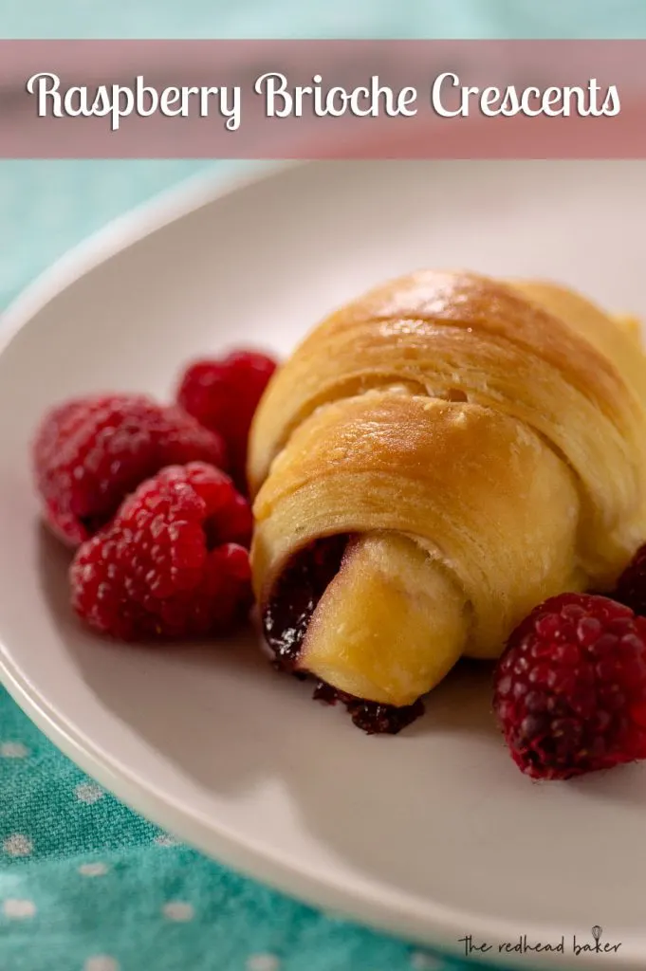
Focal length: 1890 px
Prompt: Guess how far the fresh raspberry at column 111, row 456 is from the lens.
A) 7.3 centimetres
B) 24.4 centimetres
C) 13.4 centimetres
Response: B

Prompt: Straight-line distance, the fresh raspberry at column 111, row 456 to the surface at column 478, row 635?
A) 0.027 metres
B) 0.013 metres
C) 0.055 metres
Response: C

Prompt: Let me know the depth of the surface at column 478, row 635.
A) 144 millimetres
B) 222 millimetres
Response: B

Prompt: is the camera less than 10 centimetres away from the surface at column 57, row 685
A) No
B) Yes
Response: A

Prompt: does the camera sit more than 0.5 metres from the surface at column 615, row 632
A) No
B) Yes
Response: A

